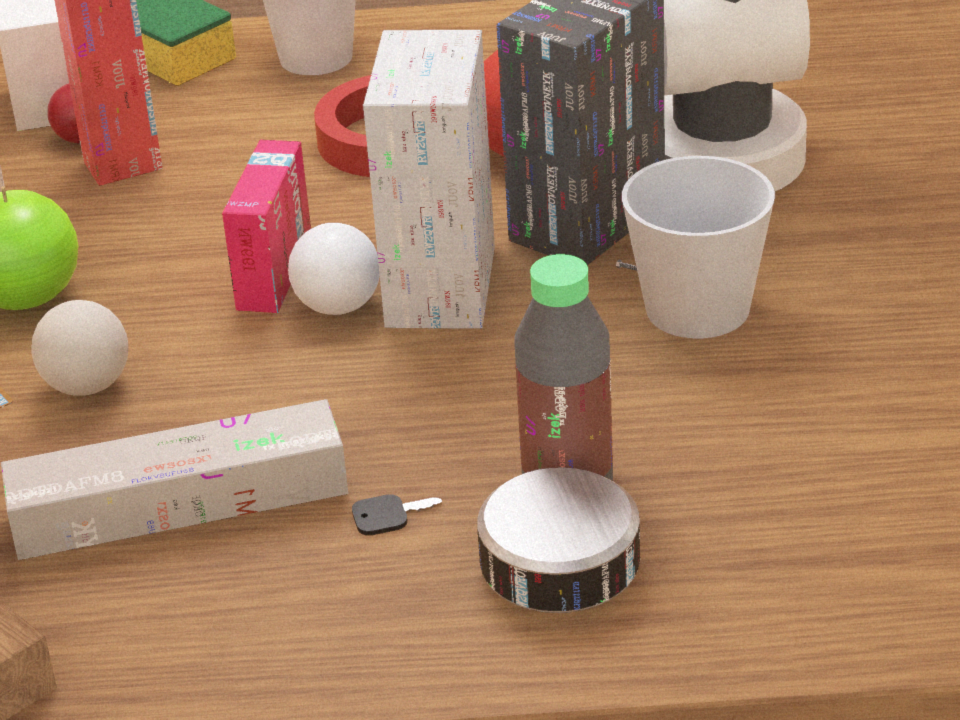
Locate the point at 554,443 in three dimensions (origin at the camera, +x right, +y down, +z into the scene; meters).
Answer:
(0.040, 0.045, 1.202)

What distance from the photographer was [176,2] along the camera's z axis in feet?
5.494

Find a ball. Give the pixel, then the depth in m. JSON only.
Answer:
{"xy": [334, 268], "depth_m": 1.357}

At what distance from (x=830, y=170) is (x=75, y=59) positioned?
1.667 ft

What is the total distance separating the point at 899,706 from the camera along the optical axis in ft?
3.629

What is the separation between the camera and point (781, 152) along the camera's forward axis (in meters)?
1.464

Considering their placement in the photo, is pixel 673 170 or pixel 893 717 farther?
pixel 673 170

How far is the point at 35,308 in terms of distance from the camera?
1.419 meters

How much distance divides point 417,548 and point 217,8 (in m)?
0.603

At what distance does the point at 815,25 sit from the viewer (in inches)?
65.81

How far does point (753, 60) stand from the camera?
4.688 ft

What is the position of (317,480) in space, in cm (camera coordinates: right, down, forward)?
(-9.0, 6.7, 123.8)

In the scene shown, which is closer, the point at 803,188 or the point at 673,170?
the point at 673,170

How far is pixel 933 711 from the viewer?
1.109 m

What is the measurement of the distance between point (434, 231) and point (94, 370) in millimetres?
216

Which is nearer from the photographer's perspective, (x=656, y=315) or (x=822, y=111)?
(x=656, y=315)

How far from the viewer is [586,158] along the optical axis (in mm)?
1379

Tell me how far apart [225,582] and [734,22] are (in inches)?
19.54
